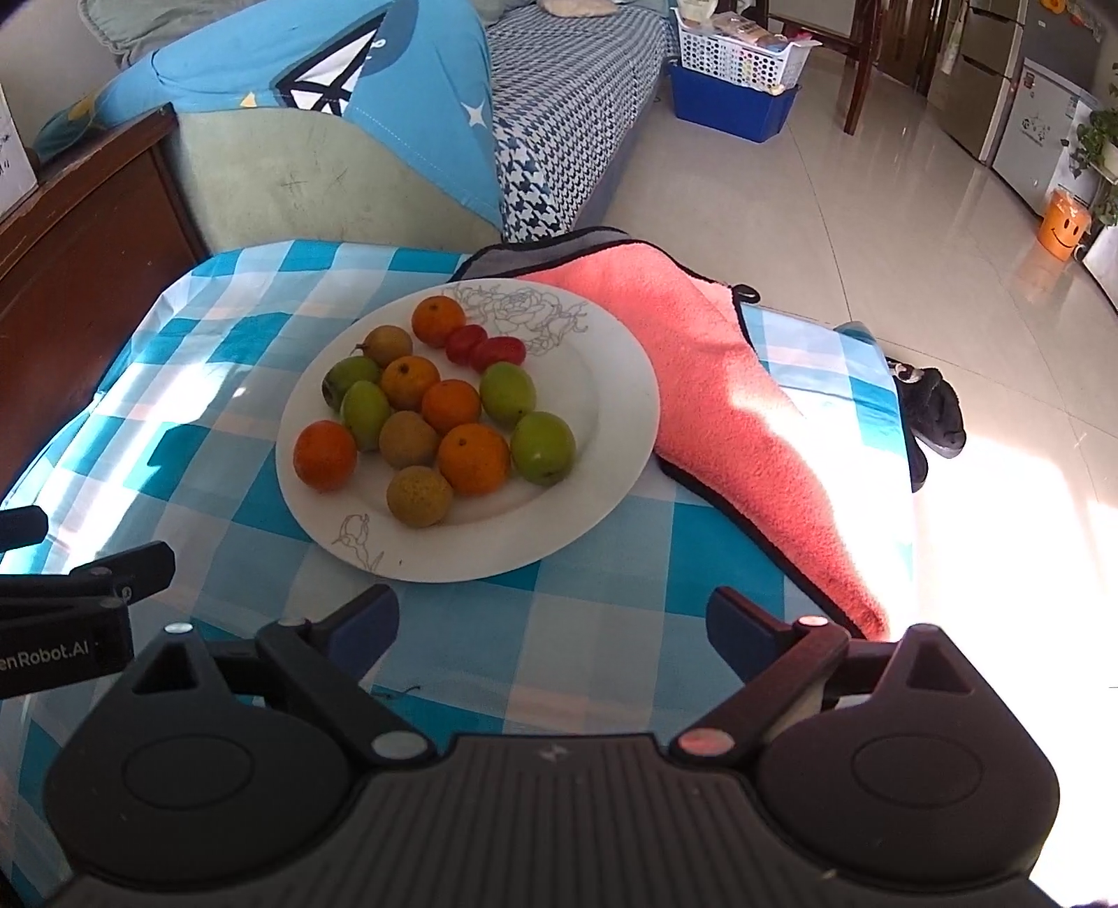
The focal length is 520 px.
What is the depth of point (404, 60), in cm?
25.7
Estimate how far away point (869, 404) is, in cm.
28.2
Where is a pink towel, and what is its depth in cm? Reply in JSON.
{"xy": [731, 430], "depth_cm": 23.4}
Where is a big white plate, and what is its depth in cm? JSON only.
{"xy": [592, 373], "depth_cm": 27.6}
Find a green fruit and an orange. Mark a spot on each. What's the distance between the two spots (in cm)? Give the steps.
Green fruit: pixel (506, 385), depth ≈ 24.7 cm
Orange: pixel (472, 458), depth ≈ 22.2 cm
Gap across the image ≈ 3.8 cm
Depth gap = 24.7 - 22.2 = 2.5 cm
Total distance = sqrt(gap across the image^2 + depth gap^2) = sqrt(3.8^2 + 2.5^2) = 4.5 cm
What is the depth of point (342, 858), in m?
0.036
